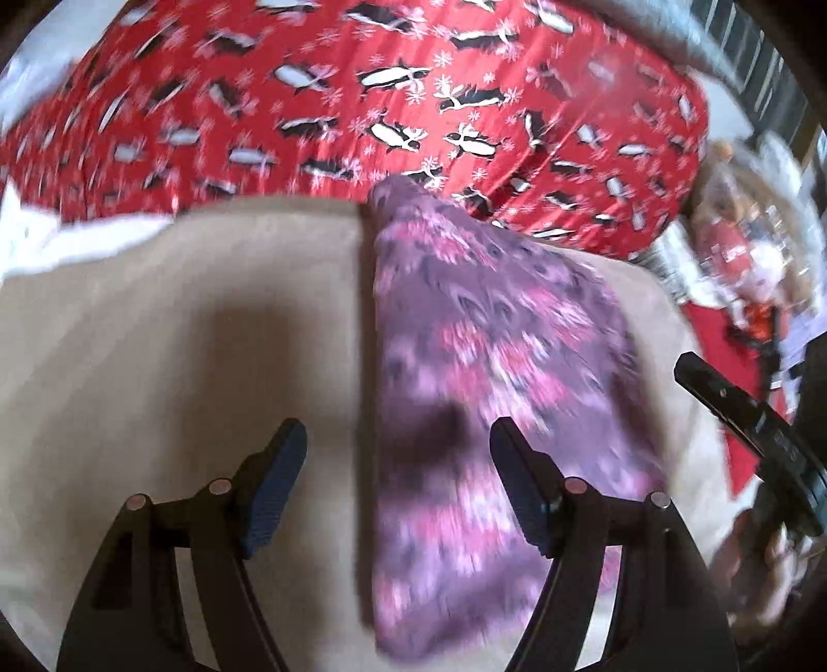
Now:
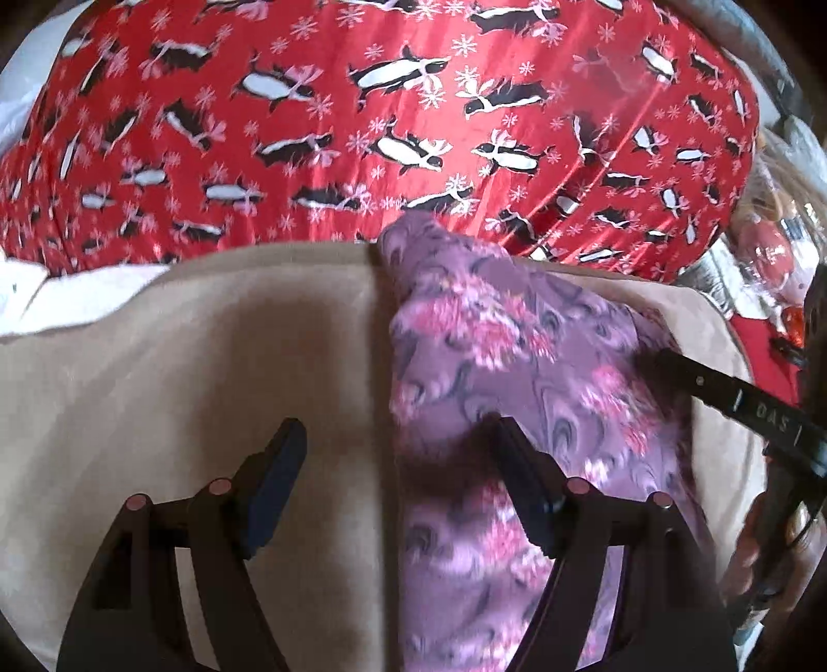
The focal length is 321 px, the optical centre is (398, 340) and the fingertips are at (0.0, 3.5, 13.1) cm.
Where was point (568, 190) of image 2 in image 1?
[520, 173]
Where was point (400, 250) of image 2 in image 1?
[386, 198]
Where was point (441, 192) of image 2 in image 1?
[417, 169]
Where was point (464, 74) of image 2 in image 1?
[441, 80]
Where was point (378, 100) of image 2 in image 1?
[376, 95]
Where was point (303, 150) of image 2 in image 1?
[314, 128]
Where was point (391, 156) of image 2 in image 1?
[380, 138]
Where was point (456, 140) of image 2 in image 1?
[431, 129]
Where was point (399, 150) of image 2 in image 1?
[387, 134]
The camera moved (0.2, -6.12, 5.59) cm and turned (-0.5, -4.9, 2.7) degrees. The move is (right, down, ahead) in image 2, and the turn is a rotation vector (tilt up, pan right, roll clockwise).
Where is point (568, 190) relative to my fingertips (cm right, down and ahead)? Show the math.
Same point in image 1: (520, 173)
Lens distortion: too large to triangulate
Estimated depth: about 23.0 cm
Right of the camera: about 14.9 cm
Down from the camera: about -13.2 cm
From the fingertips = (right, down, depth) - fingertips = (14.9, -13.2, 23.0) - (0.0, 3.5, 13.1) = (14.9, -16.7, 9.9) cm
Between the fingers? no
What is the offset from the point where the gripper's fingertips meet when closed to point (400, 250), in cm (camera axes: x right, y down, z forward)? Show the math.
Same point in image 1: (386, 198)
Lens distortion: too large to triangulate
Estimated depth: about 17.6 cm
Right of the camera = (x - centre x) * depth / focal length = (400 - 398) * 17.6 / 321 = 0.1 cm
Down from the camera = (y - centre y) * depth / focal length = (250 - 340) * 17.6 / 321 = -4.9 cm
From the fingertips = (right, down, depth) - fingertips = (0.1, -4.9, 17.6) - (0.0, 3.5, 13.1) = (0.1, -8.4, 4.5) cm
Between the fingers? no
